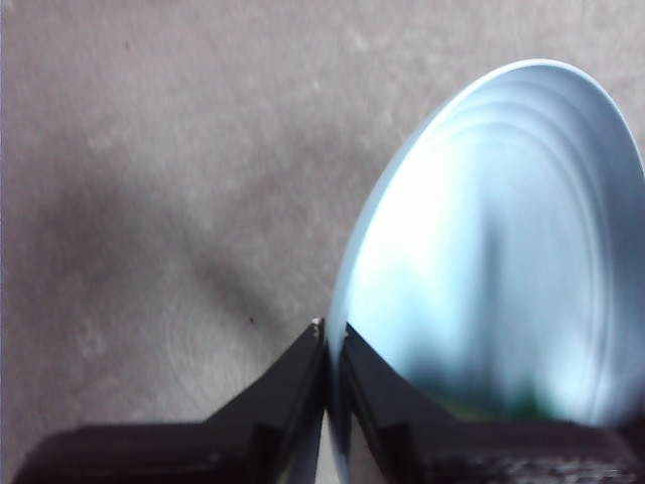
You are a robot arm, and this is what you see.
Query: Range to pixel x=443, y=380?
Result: 17.4 centimetres
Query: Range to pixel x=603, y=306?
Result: 22.0 centimetres
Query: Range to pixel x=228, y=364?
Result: 30.9 centimetres
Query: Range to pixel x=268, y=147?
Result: 38.1 centimetres
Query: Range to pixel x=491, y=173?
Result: 18.1 centimetres
